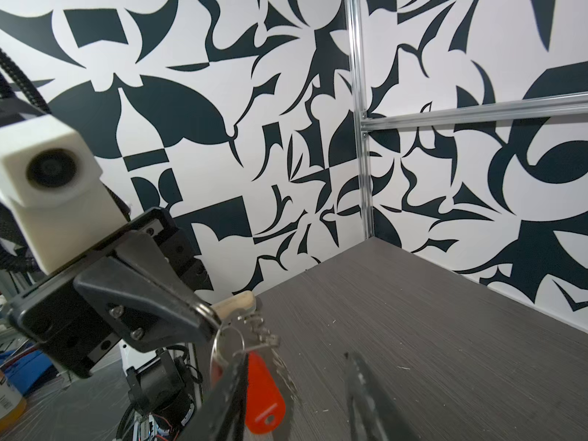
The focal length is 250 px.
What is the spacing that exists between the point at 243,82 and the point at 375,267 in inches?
25.98

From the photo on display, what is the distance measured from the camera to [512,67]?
1.605ft

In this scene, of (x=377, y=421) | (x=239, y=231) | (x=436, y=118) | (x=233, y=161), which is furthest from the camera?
(x=239, y=231)

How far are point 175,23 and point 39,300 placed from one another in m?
0.691

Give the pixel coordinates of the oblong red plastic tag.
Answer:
[264, 397]

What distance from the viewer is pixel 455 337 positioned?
52.3 centimetres

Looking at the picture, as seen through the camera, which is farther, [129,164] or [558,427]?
[129,164]

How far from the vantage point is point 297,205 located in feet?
2.861

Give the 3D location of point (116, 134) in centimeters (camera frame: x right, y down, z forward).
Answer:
(-42.5, -19.3, 59.9)

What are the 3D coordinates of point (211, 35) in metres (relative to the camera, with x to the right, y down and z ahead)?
(-0.210, -0.443, 0.639)

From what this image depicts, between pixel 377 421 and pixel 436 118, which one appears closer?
pixel 377 421

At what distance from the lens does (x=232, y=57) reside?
2.202 ft

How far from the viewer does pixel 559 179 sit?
1.577ft

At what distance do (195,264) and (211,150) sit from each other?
56.1cm

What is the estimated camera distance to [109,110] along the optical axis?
1.914 feet

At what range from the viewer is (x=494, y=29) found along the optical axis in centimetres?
49.7

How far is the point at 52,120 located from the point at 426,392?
23.06 inches

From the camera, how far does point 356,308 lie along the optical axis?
656mm
